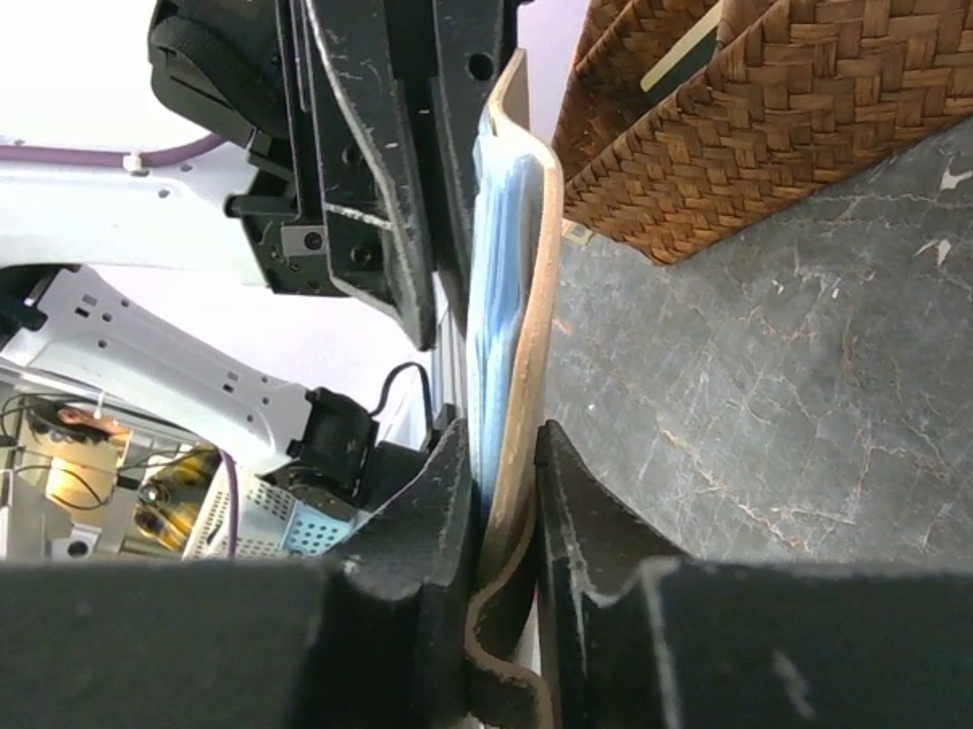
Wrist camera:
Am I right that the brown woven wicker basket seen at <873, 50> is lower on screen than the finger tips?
no

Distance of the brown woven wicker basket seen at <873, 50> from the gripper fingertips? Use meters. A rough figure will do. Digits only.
0.16

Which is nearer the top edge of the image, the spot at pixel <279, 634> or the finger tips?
the finger tips

